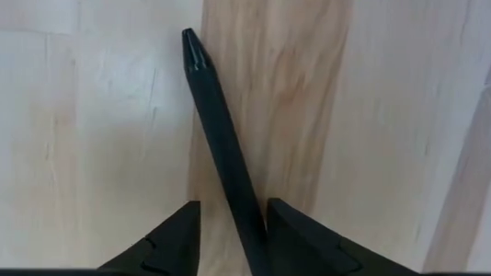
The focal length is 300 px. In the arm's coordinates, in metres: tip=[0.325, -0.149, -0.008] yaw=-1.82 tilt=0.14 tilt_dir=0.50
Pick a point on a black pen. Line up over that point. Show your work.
Black pen: at (220, 146)
Spot straight below the gripper: (235, 215)
Offset right in the picture ≈ -0.005 m
Offset up in the picture ≈ 0.027 m
Picture right, in the arm's axes = (cos(yaw), sin(yaw)) = (cos(-1.82), sin(-1.82)) = (-0.247, -0.969)
Picture up, in the arm's axes = (-sin(yaw), cos(yaw)) = (0.969, -0.247)
Move = offset right × picture right + offset up × picture up = -0.005 × (-0.247, -0.969) + 0.027 × (0.969, -0.247) = (0.027, -0.002) m
Goal = tip + move = (0.325, -0.149) + (0.027, -0.002) = (0.352, -0.151) m
Distance to move = √(0.027² + (-0.002)²) = 0.027 m
Lined up already (within 0.02 m)? 0.027 ≥ 0.02, so no
